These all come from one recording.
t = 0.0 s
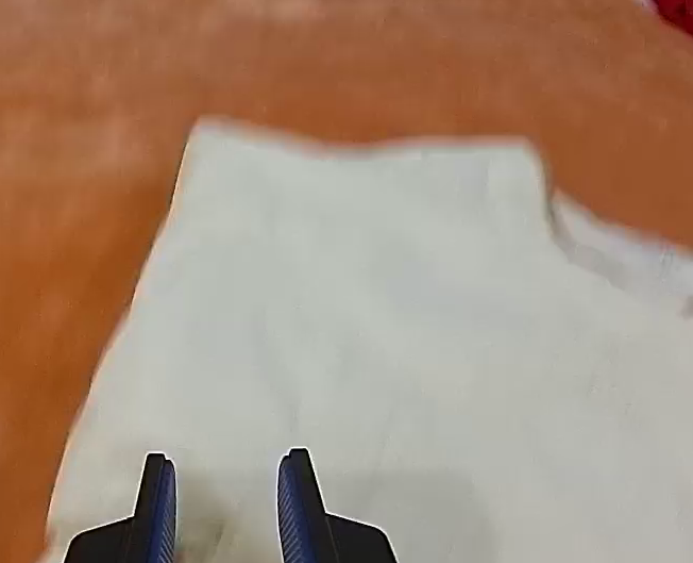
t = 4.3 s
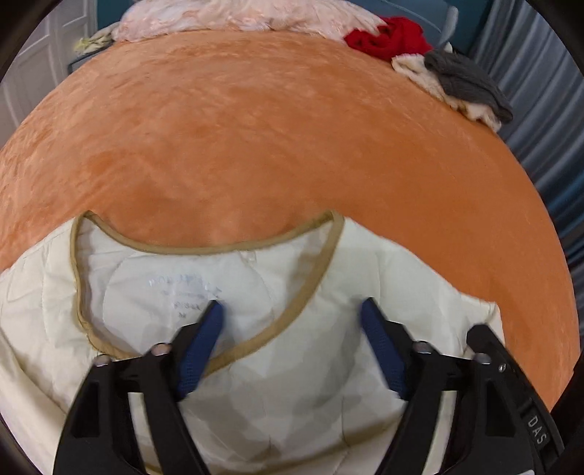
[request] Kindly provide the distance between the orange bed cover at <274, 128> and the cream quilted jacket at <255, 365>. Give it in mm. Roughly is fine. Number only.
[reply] 208
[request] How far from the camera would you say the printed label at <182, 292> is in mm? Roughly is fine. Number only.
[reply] 106
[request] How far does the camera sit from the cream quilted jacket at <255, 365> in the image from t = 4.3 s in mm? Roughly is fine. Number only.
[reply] 99
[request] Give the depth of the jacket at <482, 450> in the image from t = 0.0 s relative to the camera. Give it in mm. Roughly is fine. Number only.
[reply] 219
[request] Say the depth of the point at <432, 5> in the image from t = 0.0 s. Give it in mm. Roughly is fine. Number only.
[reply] 665
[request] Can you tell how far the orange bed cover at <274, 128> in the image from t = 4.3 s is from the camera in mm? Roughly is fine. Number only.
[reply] 207
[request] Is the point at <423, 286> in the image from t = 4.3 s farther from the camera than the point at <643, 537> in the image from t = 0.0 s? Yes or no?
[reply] no
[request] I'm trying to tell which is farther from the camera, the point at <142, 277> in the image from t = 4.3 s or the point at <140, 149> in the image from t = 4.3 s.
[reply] point at <140, 149> in the image from t = 4.3 s
